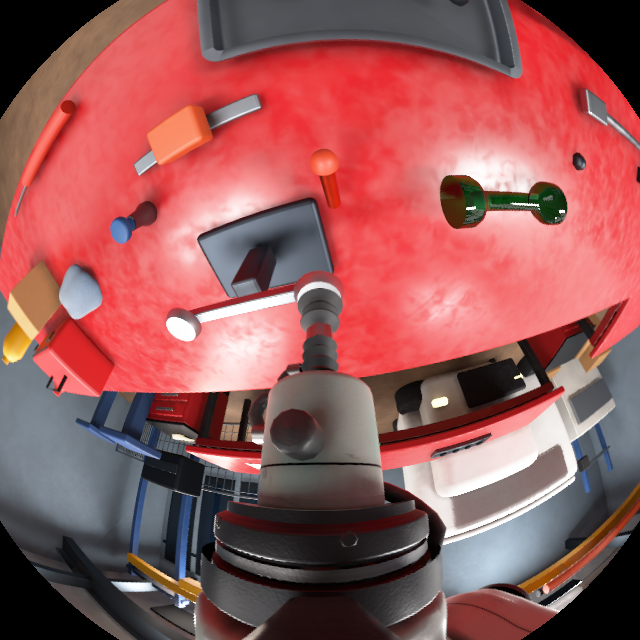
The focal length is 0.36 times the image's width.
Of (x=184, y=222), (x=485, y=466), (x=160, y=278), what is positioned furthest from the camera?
(x=485, y=466)

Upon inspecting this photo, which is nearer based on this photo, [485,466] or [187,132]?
[187,132]

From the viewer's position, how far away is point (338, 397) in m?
0.065

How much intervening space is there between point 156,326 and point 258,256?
0.346 meters

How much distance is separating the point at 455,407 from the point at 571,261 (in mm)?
1883

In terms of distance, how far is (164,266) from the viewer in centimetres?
32.1

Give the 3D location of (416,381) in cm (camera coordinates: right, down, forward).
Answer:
(101.2, 64.5, 218.4)

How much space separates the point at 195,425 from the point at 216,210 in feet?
6.669

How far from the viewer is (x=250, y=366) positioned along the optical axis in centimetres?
51.0

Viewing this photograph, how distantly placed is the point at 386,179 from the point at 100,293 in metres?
0.604

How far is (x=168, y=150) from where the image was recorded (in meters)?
0.166

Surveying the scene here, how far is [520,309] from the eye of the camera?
15.20 inches

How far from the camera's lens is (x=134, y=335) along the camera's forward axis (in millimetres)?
444

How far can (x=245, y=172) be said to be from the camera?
0.234 meters

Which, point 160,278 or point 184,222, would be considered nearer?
point 184,222

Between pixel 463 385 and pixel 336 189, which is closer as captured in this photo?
pixel 336 189

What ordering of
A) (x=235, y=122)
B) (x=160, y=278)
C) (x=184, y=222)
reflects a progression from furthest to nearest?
(x=160, y=278) > (x=184, y=222) > (x=235, y=122)

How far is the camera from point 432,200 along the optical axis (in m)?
0.255

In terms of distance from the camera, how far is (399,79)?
0.477 ft

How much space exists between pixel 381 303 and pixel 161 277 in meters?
0.396

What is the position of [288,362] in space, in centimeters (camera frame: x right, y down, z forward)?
(-7.0, 9.4, 49.7)

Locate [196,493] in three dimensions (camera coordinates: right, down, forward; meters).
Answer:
(-1.419, 1.993, 1.805)

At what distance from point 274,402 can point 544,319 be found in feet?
2.352
